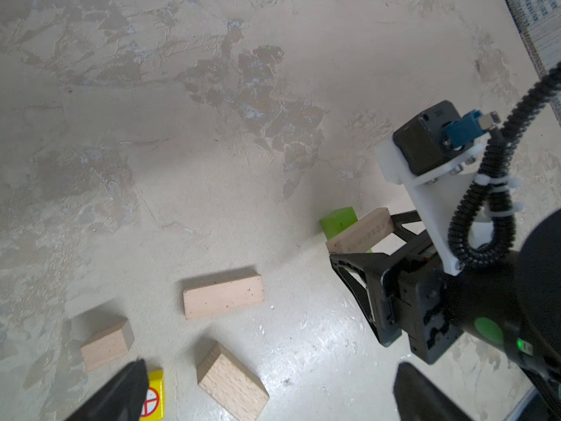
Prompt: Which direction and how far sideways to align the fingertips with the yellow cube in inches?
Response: Centering the tool tip on the yellow cube calls for a sideways translation of 3.8 inches to the left.

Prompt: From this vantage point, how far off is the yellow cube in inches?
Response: Measured from the camera, the yellow cube is 8.7 inches away.

